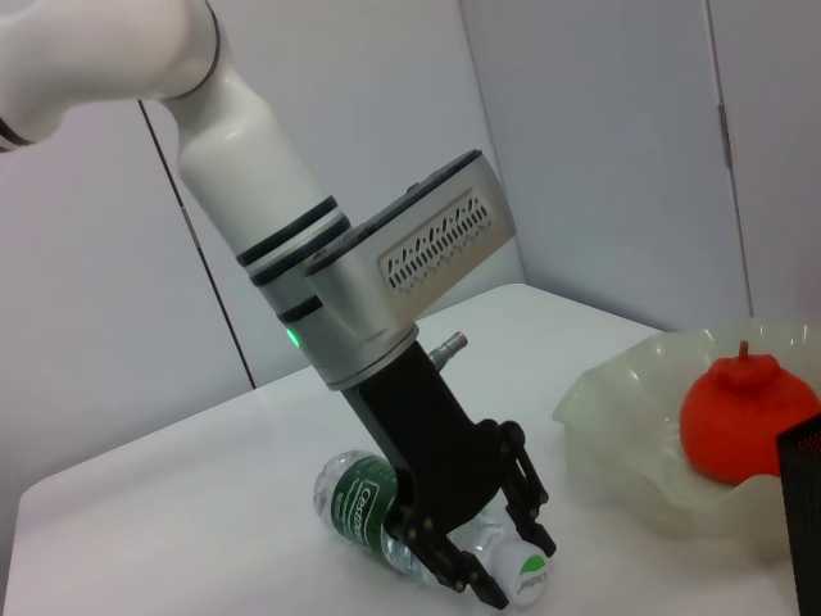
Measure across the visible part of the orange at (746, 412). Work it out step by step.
Real size ~ 8.3 cm
Edge pixels: (705, 475), (779, 365)
Apparent size = sqrt((779 - 705)**2 + (475 - 365)**2) = 133 px
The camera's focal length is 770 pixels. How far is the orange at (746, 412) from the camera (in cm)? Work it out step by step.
Depth = focal length * real size / apparent size = 770 * 8.3 / 133 = 48.1 cm
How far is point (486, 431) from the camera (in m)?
0.401
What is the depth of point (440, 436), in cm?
38.2
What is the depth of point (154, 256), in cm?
82.1
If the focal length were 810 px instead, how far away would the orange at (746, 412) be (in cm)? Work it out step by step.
Depth = focal length * real size / apparent size = 810 * 8.3 / 133 = 50.5 cm
